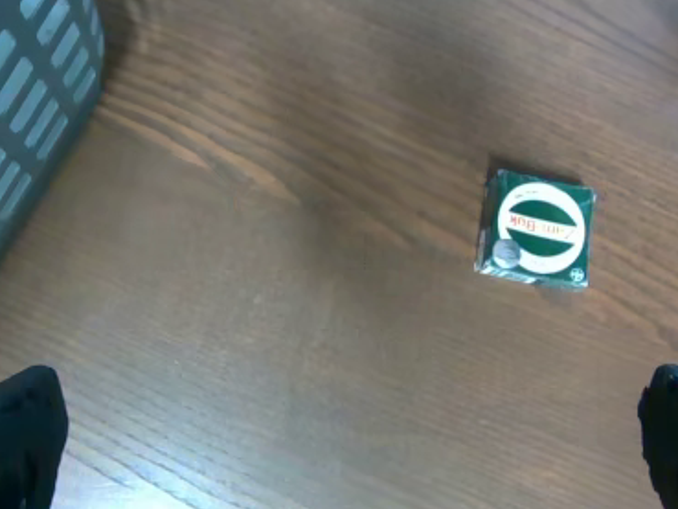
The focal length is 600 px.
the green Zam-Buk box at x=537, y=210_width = 2.6 in.
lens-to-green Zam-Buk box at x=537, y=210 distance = 14.4 in.
